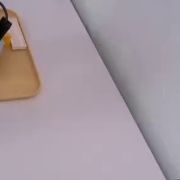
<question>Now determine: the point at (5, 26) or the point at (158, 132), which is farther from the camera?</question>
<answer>point at (158, 132)</answer>
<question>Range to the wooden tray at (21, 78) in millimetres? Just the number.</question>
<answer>483</answer>
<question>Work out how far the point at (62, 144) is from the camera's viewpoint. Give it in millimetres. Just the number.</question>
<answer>426</answer>
